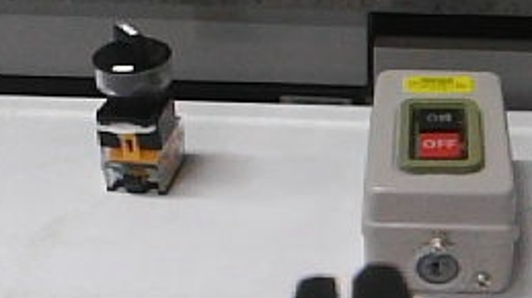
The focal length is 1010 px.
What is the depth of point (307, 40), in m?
0.530
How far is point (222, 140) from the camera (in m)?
0.510
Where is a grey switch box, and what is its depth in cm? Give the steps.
Pixel: (440, 179)
Opposite edges: (366, 181), (512, 181)
Size in the image = 512 − 366 = 146 px
True size ≈ 5.5 cm
Depth = focal length × true size / size in the image = 1010 × 5.5 / 146 = 38.0 cm
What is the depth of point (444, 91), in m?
0.441
